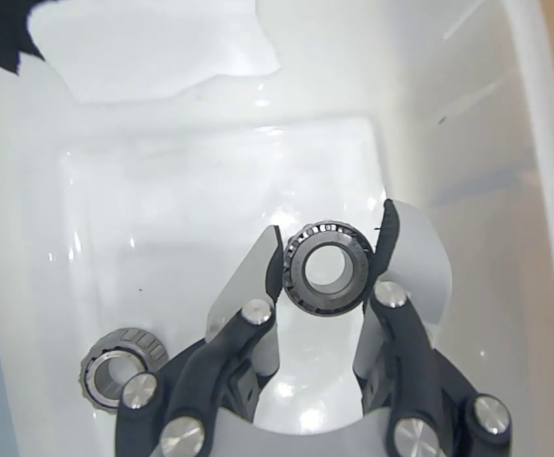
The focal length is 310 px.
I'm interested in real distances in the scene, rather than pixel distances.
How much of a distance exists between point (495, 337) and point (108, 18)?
0.575ft

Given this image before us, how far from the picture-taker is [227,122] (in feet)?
0.565

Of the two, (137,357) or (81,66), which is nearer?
(81,66)

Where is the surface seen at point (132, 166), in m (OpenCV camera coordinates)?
(-0.075, -0.032, 0.169)

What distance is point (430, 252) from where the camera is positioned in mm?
93

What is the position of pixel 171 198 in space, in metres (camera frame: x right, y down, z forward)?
(-0.056, -0.015, 0.169)

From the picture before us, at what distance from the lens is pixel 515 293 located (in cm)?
10.6

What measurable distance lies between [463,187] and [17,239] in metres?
0.216

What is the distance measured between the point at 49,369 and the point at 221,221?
0.366ft

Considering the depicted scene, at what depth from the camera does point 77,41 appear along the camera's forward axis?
0.309 ft

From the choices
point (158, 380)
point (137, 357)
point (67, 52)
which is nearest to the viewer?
point (158, 380)

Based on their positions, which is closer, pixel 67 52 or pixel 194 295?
pixel 67 52

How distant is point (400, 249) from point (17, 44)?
0.414 feet

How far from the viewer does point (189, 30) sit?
0.095 m

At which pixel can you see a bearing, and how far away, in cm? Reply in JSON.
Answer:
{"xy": [297, 276], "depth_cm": 11.6}

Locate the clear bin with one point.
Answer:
(547,157)

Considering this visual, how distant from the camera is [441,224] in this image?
0.493 ft

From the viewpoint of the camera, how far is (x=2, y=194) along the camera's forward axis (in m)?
0.165

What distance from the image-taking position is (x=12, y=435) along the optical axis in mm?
158
